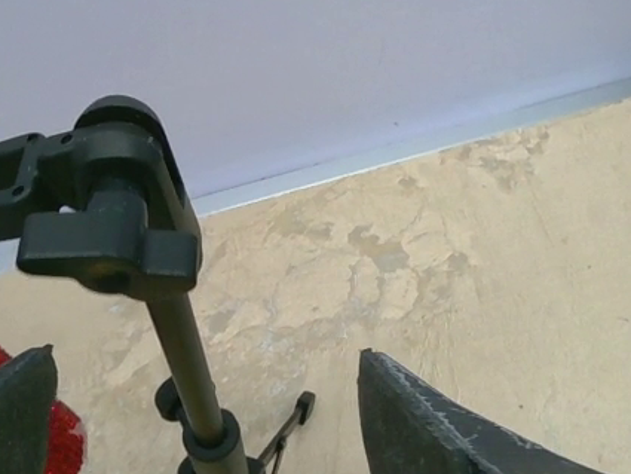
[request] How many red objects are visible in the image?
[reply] There is one red object visible.
[request] How far is pixel (229,222) from me, looking through this camera? [inches] A rough figure will do. Leave out the unit.
[reply] 19
[request] Compute the norm of the vector from pixel (57,346) to the tripod stand at (186,345). [inches] A rough figure will do. Leave out the unit.
[reply] 12
[request] How far does the camera sit from pixel (325,324)? [inches] A rough figure will do. Leave out the unit.
[reply] 17
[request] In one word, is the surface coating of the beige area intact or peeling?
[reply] Peeling
[request] Let me know the depth of the tripod stand at (186,345). [inches] A rough figure will do. Leave out the unit.
[reply] 6
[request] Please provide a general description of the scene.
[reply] A black stand with a clamp-like joint at its top occupies the left side of the view, in front of a worn beige surface and a pale, bluish-white area. Dark gripper fingers intrude at the bottom of the image, and part of a textured red object is visible at the lower left.
